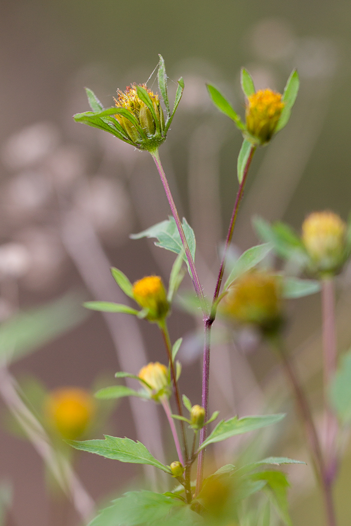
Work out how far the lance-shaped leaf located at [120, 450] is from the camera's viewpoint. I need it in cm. 14.6 cm
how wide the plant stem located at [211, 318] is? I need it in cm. 0.2 cm
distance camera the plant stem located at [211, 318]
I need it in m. 0.137 m
